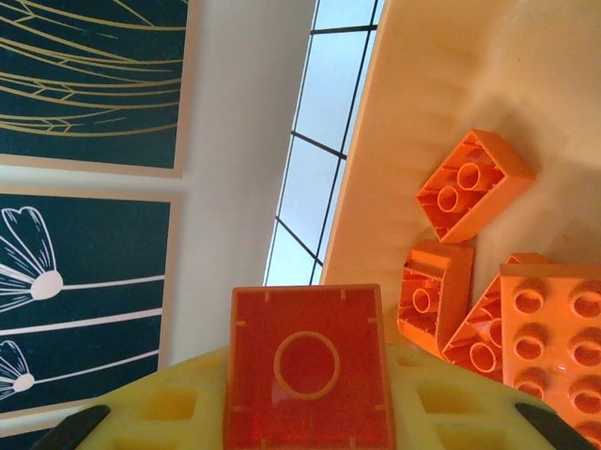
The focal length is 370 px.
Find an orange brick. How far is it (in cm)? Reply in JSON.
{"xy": [437, 274], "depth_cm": 19.2}
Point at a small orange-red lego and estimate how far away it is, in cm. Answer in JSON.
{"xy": [310, 384], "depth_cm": 7.4}
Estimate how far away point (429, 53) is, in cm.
18.0
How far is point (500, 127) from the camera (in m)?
0.18
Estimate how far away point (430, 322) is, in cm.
20.0
